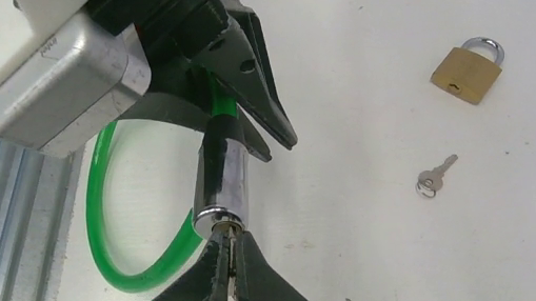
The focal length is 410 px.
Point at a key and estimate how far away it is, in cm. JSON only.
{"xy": [431, 181], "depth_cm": 34.2}
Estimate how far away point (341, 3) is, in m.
0.43
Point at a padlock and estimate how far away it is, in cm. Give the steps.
Pixel: (465, 74)
Edge pixels: (451, 52), (493, 83)
Apparent size = sqrt((493 - 451)^2 + (83 - 52)^2) = 52 px
Real size ≈ 4.7 cm
Depth = focal length * real size / apparent size = 410 * 4.7 / 52 = 37.1 cm
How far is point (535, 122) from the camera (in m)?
0.36
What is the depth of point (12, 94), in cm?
9.9
